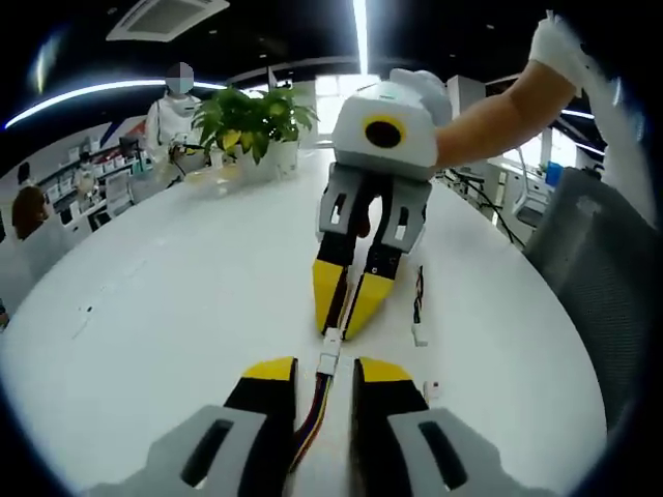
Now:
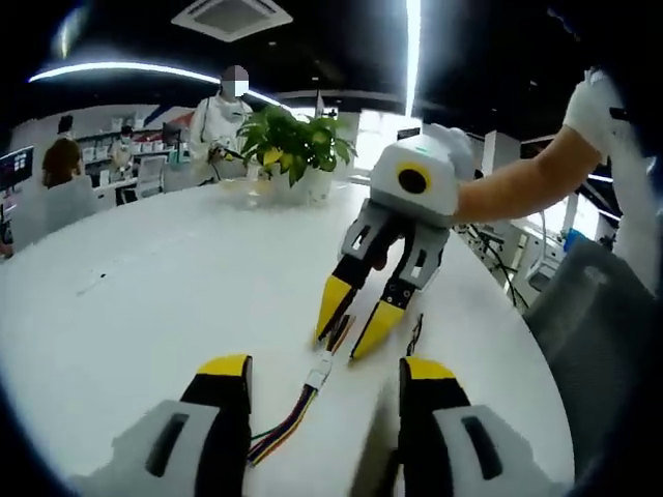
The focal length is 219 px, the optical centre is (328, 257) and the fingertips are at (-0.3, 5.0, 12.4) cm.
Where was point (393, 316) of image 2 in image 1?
[381, 287]
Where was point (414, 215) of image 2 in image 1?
[390, 172]
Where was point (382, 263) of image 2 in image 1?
[366, 229]
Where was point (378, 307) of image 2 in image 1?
[363, 281]
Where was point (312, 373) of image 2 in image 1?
[322, 357]
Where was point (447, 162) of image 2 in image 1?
[420, 108]
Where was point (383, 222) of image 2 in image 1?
[358, 185]
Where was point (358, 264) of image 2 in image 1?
[343, 239]
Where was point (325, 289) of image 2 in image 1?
[314, 275]
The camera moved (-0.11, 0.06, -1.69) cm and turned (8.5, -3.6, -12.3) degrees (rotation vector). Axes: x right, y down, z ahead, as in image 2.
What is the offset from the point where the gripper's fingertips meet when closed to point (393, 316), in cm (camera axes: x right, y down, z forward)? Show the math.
Match in image 1: (381, 287)
Lens distortion: too large to triangulate
Depth ≈ 15.4 cm
Right of the camera ≈ 4.8 cm
Down from the camera ≈ 4.4 cm
Offset = (right, down, depth) - fingertips = (4.8, 4.4, 15.4) - (-0.3, 5.0, 12.4) = (5.1, -0.6, 3.0) cm
Between the fingers? no
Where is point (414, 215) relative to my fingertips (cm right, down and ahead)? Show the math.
Match in image 1: (390, 172)
Lens distortion: small
Without the rotation = (390, 172) rotated by (-8.5, 3.6, 12.3) degrees = (415, 222)
Parallax in y = 222 - 215 = 7 px, too small to triangulate
Depth ≈ 18.5 cm
Right of the camera ≈ 7.8 cm
Down from the camera ≈ -3.7 cm
Offset = (right, down, depth) - fingertips = (7.8, -3.7, 18.5) - (-0.3, 5.0, 12.4) = (8.1, -8.7, 6.1) cm
Between the fingers? no
